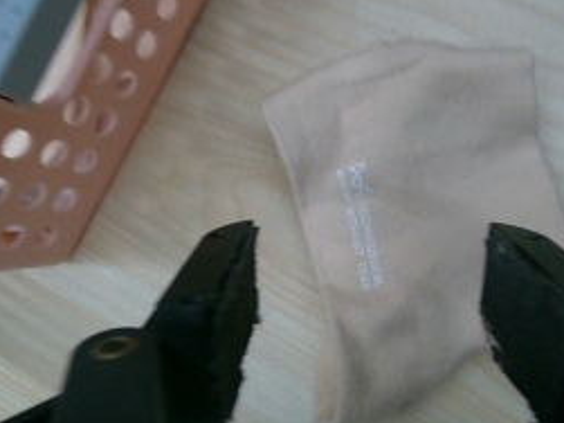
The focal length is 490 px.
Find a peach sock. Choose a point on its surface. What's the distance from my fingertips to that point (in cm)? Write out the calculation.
Where the fingertips would meet: pixel (365, 257), depth ≈ 11.2 cm
Peach sock: pixel (421, 219), depth ≈ 16.7 cm
Forward = object depth - fingertip depth = 16.7 - 11.2 = 5.5 cm
Right of the fingertips ≈ 2.3 cm
Down from the fingertips ≈ -1.0 cm
Total distance = √(forward² + right² + down²) = √(5.5² + 2.3² + (-1.0)²) = 6.0 cm
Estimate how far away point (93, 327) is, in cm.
18.8
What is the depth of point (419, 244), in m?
0.167
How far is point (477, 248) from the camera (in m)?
0.165
